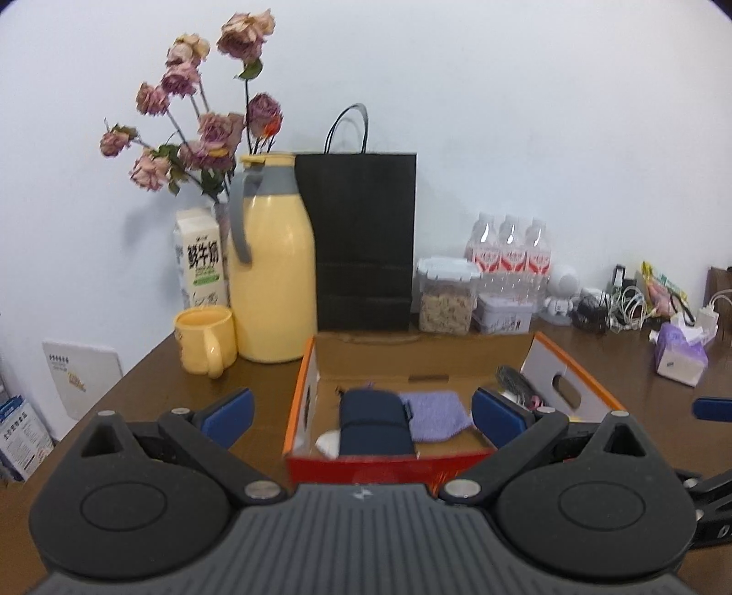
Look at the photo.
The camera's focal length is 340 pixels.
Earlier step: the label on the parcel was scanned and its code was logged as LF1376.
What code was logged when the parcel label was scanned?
The code logged from the parcel label was LF1376.
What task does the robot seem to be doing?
The robot seems to be putting items into an open box or taking them out of it.
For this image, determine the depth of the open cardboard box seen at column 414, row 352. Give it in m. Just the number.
0.46
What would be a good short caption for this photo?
Robot gripper facing a cluttered tabletop
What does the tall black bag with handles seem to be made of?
Paper
